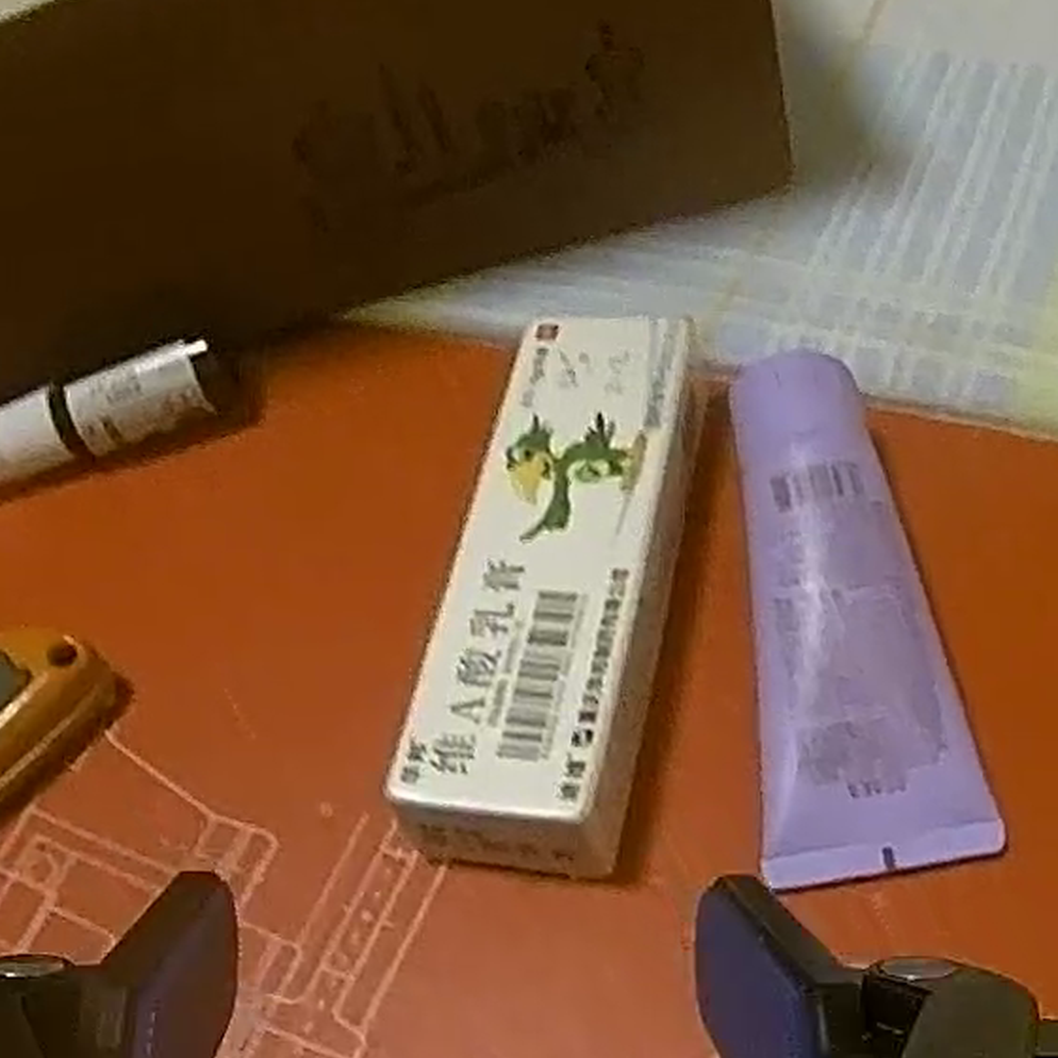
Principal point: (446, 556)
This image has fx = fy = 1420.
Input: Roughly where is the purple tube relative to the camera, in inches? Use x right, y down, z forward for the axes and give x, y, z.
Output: (3.0, 1.5, 10.0)
